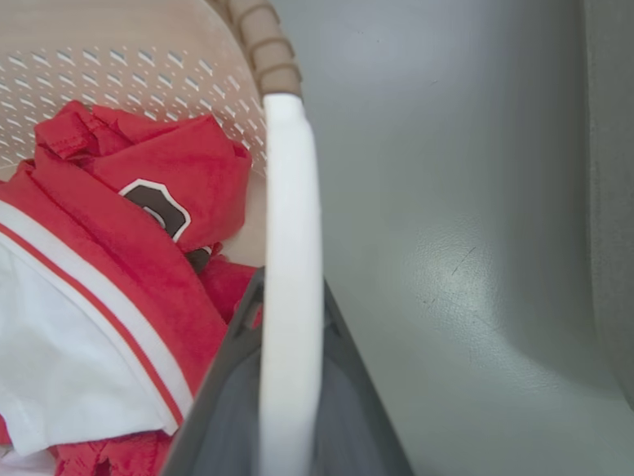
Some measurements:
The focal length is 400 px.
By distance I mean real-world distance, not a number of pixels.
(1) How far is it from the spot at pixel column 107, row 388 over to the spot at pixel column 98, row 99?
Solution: 141mm
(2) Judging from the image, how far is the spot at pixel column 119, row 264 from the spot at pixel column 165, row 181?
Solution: 46mm
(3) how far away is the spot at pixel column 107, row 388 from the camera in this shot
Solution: 159mm
